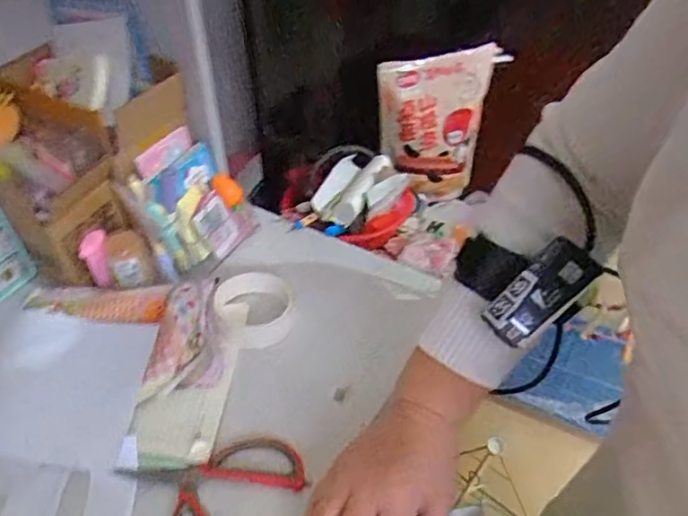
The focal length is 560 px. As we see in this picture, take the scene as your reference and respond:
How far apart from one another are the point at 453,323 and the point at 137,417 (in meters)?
0.281

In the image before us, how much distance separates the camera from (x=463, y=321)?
0.413 m

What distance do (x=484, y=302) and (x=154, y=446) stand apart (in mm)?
295

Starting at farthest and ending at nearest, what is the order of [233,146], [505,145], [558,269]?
[505,145] > [233,146] > [558,269]

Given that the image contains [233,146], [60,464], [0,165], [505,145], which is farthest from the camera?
[505,145]

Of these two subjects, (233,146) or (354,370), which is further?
(233,146)

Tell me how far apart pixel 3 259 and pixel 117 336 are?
0.187m

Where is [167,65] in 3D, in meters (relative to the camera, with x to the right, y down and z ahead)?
(-0.197, -0.210, 0.612)

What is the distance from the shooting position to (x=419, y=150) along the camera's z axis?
93.8 centimetres

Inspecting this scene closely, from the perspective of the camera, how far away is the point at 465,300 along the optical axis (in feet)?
1.354

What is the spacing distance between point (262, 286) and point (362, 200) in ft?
0.565

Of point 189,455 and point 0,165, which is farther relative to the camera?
point 0,165

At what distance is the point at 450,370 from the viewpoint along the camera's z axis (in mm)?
411

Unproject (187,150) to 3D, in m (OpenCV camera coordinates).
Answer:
(-0.179, -0.120, 0.621)

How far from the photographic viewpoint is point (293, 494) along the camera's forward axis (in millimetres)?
442

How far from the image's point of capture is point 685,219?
0.265 m

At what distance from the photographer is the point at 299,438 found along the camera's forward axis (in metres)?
0.480

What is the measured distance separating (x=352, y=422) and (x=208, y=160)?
0.340 meters

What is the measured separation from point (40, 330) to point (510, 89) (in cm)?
96.6

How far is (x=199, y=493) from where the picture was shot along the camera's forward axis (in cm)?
43.6

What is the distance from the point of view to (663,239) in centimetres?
28.0

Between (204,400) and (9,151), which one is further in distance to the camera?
(9,151)

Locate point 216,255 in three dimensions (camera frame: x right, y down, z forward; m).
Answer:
(-0.148, -0.003, 0.626)
